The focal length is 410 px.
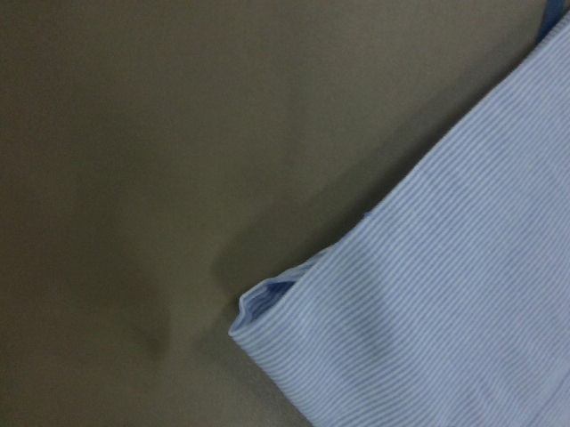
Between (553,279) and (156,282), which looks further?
(553,279)

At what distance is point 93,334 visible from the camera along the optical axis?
0.165 meters

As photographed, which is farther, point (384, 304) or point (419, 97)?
point (419, 97)

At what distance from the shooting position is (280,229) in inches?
7.01

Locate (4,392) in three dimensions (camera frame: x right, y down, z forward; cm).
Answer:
(-10.8, 6.8, 15.9)

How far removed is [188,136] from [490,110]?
12.8 centimetres

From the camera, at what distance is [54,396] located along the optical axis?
6.43 inches

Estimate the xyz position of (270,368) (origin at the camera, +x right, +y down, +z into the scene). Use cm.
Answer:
(-0.6, 5.9, 16.0)

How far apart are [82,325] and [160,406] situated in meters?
0.048

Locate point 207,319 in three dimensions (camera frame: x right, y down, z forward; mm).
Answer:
(-33, 44, 175)

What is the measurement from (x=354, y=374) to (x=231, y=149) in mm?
105

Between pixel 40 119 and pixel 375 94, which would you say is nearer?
pixel 40 119

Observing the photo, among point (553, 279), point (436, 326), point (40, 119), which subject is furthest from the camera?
point (553, 279)

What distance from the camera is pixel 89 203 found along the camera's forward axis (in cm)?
16.0

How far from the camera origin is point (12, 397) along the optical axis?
160mm

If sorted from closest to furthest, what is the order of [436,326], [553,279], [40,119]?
[40,119] → [436,326] → [553,279]

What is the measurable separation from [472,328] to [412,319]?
3.5 centimetres

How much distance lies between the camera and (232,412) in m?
0.181

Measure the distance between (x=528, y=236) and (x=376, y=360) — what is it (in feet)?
0.302

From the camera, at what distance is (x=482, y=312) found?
18.5 centimetres

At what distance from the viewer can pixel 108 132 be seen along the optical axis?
0.159m

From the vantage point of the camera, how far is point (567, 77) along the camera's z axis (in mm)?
191

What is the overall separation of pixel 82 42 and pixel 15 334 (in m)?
0.114
